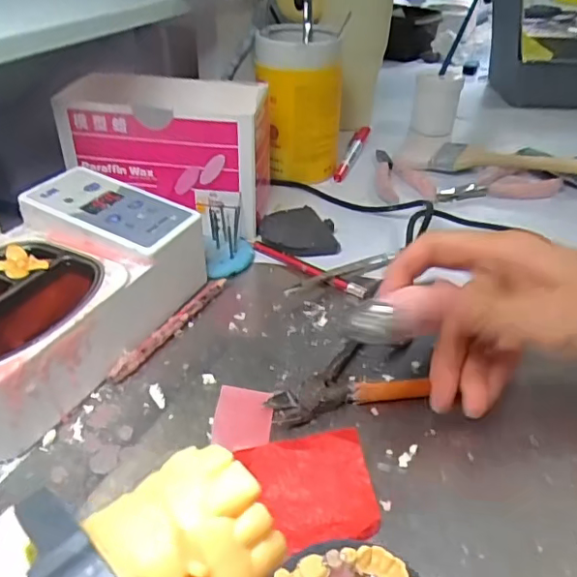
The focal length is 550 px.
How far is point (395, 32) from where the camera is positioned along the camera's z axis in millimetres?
871

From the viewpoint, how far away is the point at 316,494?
26.1 centimetres

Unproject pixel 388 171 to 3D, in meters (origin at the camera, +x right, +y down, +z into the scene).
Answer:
(0.102, -0.119, 0.558)

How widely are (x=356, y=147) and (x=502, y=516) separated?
0.430 m

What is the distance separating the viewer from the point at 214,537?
9.0 cm

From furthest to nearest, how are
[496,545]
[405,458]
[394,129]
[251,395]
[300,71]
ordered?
[394,129]
[300,71]
[251,395]
[405,458]
[496,545]

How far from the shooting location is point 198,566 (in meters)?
0.087

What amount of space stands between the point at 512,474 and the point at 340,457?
0.090 meters

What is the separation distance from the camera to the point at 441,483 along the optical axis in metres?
0.276

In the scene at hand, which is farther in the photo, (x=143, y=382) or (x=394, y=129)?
(x=394, y=129)

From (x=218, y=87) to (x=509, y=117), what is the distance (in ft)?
1.539

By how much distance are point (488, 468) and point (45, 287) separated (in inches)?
10.37

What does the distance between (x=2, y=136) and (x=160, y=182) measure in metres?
0.132

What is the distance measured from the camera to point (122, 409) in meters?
0.307

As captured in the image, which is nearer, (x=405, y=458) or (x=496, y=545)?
(x=496, y=545)

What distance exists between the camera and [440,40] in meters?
0.914

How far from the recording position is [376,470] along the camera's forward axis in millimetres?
277

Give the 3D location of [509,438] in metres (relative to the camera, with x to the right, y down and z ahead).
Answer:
(0.120, 0.081, 0.296)

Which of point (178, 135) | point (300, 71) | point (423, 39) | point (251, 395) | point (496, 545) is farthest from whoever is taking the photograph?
point (423, 39)

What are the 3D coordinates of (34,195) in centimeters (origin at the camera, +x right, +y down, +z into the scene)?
(-16.8, -6.2, 36.2)

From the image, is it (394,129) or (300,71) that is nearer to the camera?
(300,71)

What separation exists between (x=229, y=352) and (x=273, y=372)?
0.104ft

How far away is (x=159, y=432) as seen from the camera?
0.293 metres
